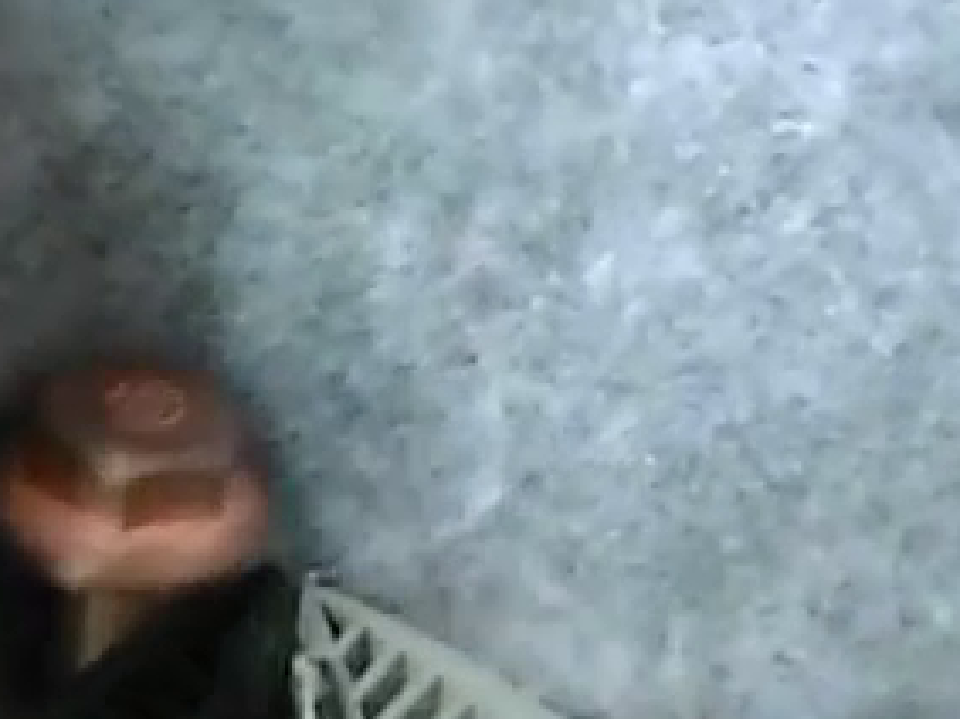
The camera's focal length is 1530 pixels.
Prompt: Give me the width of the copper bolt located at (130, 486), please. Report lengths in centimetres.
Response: Roughly 1.7 centimetres.

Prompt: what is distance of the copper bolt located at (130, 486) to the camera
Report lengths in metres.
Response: Roughly 0.105 metres.

